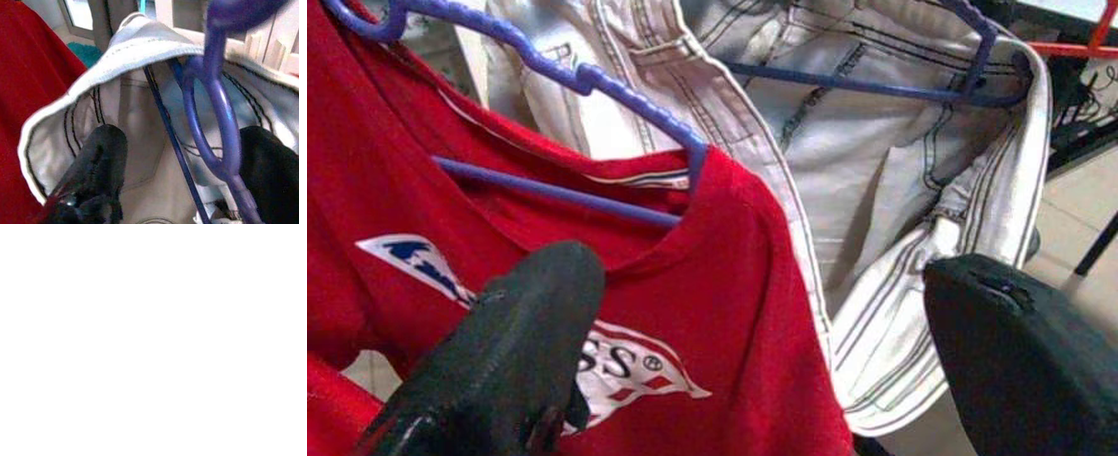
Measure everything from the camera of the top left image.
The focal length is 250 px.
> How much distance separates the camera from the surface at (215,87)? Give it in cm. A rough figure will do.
Roughly 7cm from the viewpoint.
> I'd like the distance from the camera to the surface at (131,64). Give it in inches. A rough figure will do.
3in, roughly.
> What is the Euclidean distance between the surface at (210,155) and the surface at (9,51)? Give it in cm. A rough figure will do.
That's roughly 25cm.
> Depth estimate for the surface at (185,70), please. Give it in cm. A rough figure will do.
Roughly 8cm.
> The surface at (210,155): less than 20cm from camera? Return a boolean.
True
